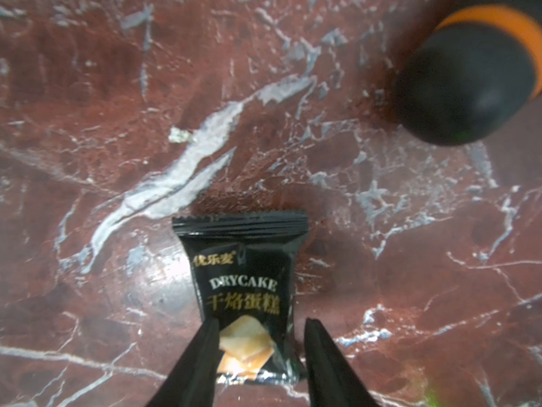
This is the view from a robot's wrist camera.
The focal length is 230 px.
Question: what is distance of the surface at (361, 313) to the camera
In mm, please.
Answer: 118 mm.

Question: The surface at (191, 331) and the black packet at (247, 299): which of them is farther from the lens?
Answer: The surface at (191, 331).

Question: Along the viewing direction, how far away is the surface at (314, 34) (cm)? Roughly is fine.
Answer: 8 cm.

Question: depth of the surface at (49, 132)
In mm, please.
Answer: 87 mm.

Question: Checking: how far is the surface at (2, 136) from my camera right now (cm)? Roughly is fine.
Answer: 9 cm.

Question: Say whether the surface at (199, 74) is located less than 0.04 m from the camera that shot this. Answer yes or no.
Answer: No.

